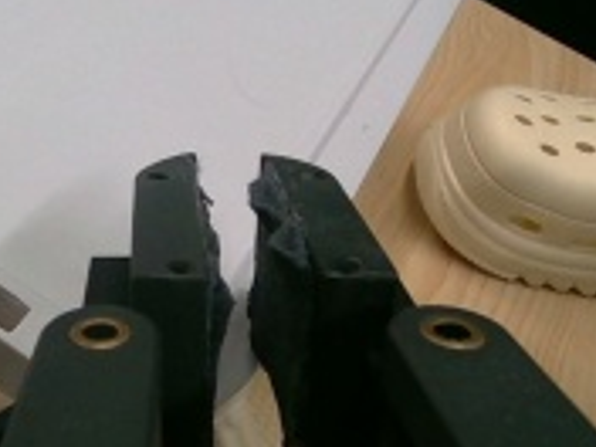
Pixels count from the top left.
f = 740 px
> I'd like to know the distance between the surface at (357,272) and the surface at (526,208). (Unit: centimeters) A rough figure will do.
Approx. 31 cm
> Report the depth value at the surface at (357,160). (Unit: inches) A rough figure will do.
Approx. 5 in
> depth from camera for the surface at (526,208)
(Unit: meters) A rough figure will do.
Approx. 0.37 m
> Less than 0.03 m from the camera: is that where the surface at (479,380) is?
No
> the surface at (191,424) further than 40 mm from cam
Yes
